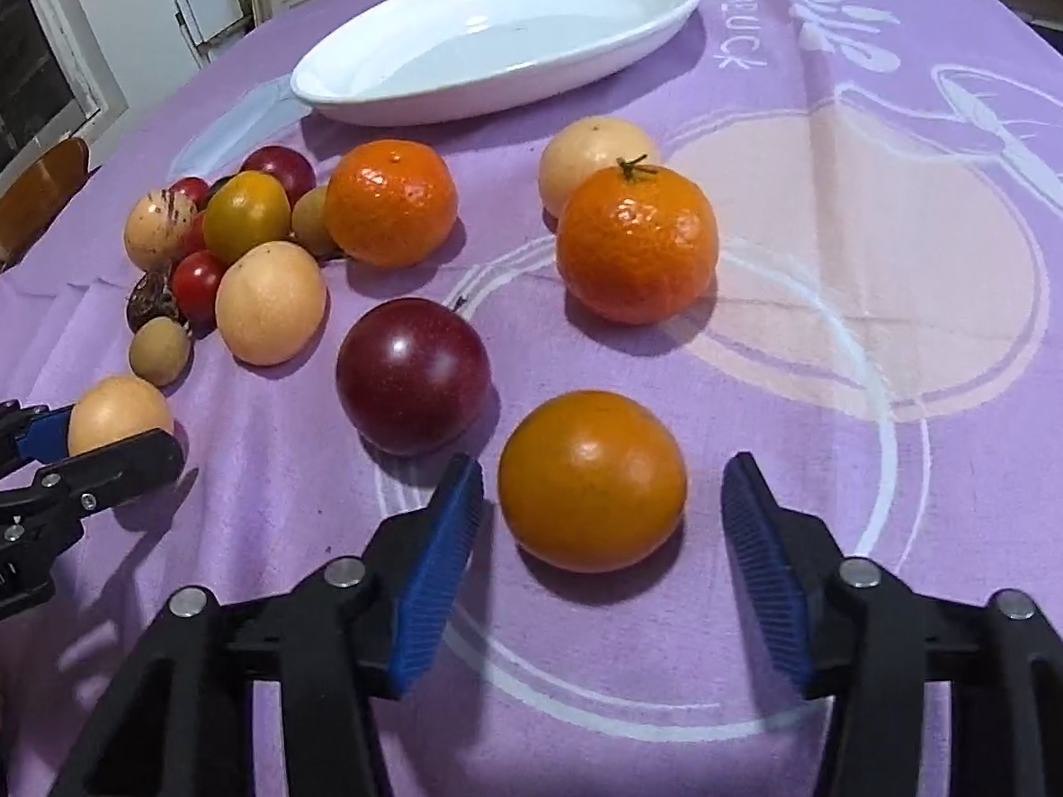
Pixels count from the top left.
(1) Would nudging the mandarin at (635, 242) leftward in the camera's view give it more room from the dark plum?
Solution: no
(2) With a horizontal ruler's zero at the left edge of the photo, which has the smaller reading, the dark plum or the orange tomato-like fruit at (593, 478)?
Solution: the dark plum
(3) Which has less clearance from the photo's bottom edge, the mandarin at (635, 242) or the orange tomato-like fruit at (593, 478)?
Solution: the orange tomato-like fruit
